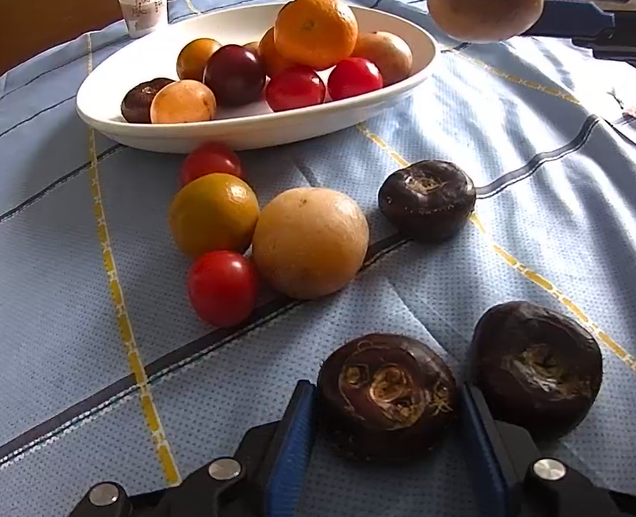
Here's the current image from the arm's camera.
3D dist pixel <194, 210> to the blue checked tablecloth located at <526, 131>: 21.2 cm
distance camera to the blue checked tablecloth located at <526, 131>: 23.8 cm
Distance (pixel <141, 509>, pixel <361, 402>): 6.3 cm
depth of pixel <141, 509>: 6.8 cm
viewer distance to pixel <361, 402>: 10.6 cm
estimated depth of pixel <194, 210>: 15.2 cm
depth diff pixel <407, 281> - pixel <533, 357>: 5.6 cm
